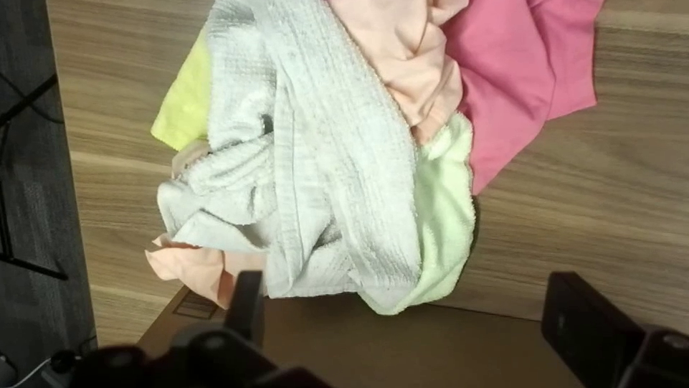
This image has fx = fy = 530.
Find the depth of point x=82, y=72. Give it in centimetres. Approximately 49.2 cm.
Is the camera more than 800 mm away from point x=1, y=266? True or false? True.
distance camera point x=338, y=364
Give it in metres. Approximately 0.432 m.
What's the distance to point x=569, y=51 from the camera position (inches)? Approximately 16.1 in.
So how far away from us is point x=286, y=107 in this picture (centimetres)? Approximately 38.5 cm.
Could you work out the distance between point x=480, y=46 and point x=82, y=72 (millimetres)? Approximately 361 mm.
